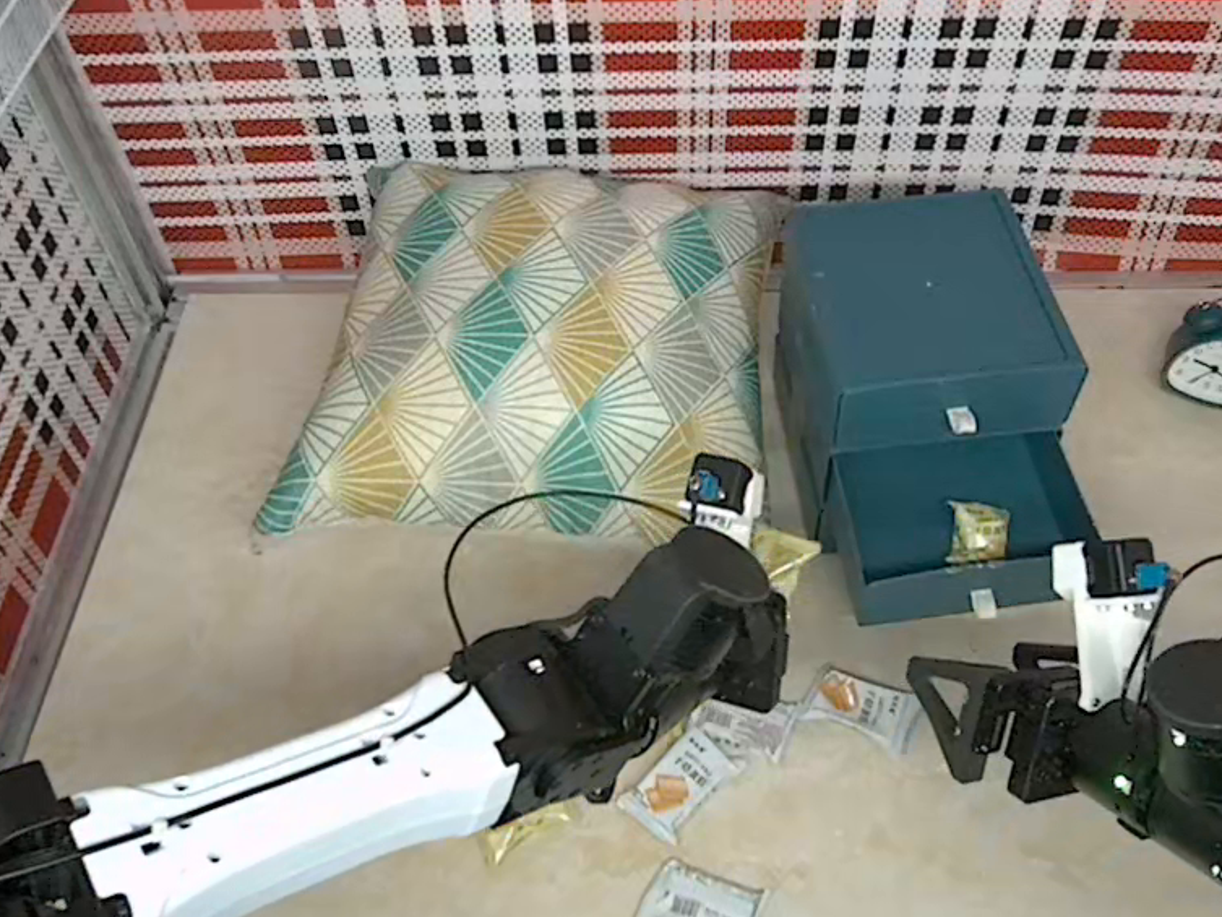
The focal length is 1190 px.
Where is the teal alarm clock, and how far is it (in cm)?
(1216, 354), 109.9 cm
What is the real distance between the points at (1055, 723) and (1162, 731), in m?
0.09
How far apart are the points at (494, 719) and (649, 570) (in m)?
0.10
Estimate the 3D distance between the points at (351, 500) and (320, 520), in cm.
3.1
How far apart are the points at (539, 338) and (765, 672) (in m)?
0.38
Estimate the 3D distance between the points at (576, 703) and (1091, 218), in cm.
88.0
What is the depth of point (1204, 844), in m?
0.58
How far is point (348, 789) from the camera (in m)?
0.50
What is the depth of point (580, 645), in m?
0.62
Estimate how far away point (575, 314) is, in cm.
98.2
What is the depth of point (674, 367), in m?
0.98
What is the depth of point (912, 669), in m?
0.72
